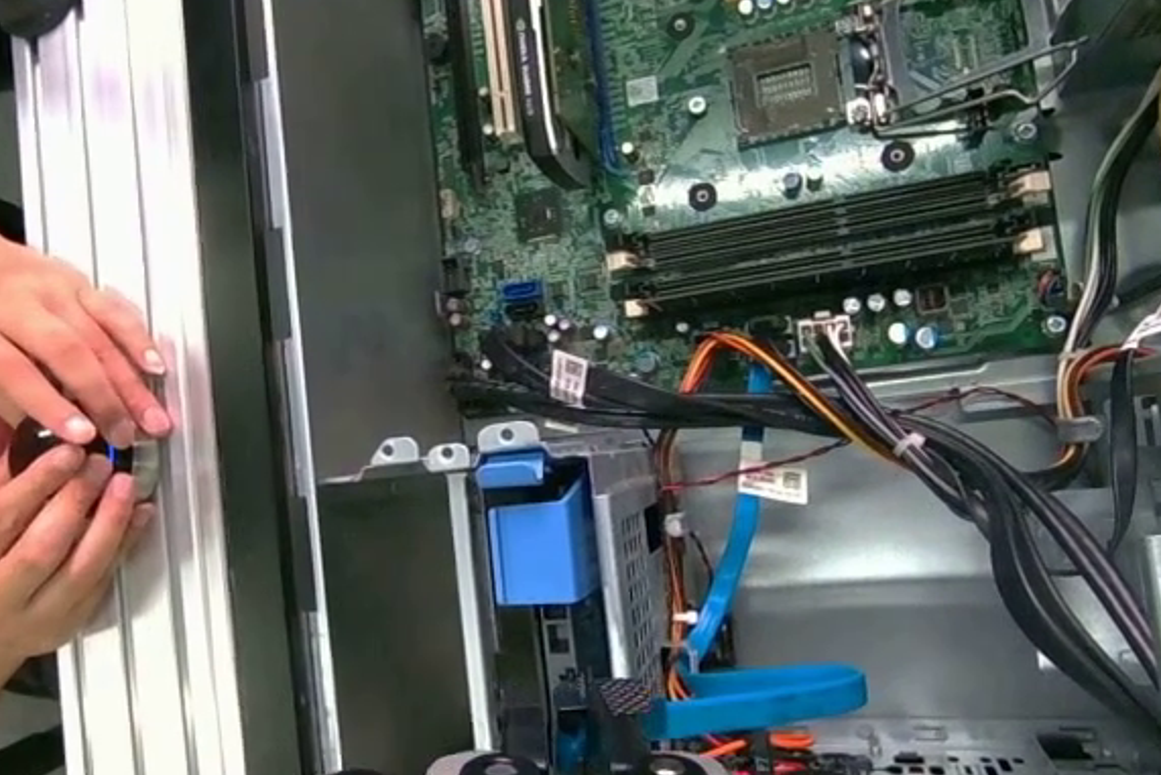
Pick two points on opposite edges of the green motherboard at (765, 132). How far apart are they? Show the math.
Physical size ≈ 24.4 cm
Endpoints: (437, 156), (1034, 114)
Apparent size = √((1034 − 437)² + (156 − 114)²) = 598 px
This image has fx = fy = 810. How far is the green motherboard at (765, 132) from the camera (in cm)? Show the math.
Depth = focal length × physical size ÷ apparent size = 810 × 24.4 ÷ 598 = 33.1 cm
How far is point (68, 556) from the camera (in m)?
0.415
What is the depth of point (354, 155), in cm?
28.9
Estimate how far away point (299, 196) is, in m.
0.238
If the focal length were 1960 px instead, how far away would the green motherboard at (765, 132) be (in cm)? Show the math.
Depth = focal length × physical size ÷ apparent size = 1960 × 24.4 ÷ 598 = 80.0 cm
